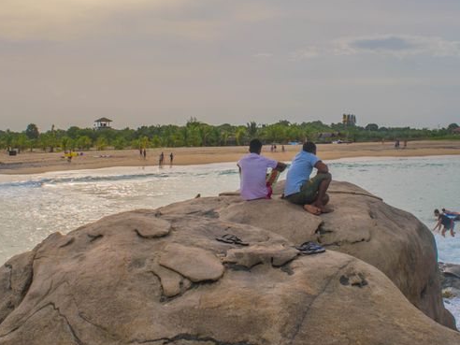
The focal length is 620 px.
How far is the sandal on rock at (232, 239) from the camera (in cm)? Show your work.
Endpoints: (216, 237), (248, 244)
Actual size ≈ 34.5 cm
Size in the image = √((248 - 216)² + (244 - 237)²) = 33 px
Distance from the camera = focal length × actual size / size in the image = 620 × 34.5 / 33 = 648.2 cm
